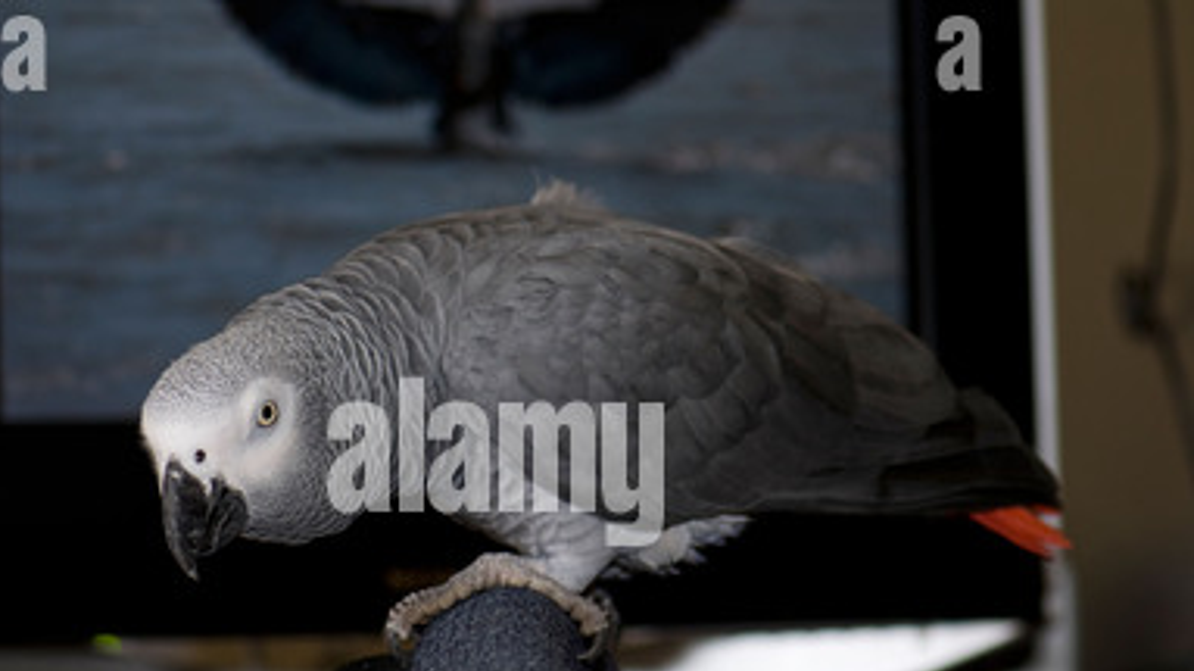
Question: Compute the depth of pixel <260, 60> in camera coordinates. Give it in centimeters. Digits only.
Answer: 92.4

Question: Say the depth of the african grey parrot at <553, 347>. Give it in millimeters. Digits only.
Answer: 659

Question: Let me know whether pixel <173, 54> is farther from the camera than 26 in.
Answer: Yep

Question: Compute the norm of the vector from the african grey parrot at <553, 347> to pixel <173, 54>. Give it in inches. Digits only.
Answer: 13.4

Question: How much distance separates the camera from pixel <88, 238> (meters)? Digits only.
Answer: 0.932

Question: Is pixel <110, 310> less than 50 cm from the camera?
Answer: Nope

